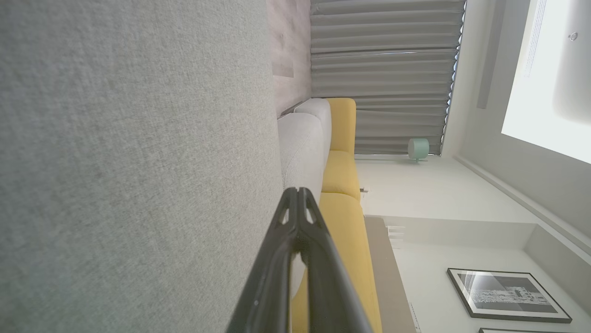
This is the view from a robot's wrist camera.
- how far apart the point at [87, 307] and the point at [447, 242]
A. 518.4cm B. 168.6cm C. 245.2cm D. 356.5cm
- C
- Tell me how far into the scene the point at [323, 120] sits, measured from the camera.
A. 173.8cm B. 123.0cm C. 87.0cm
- A
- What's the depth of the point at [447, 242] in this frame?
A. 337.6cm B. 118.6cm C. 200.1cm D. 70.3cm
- C
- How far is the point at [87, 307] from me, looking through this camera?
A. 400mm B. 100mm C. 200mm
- B
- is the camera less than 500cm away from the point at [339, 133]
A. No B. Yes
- B
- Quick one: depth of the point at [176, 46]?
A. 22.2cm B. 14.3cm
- B
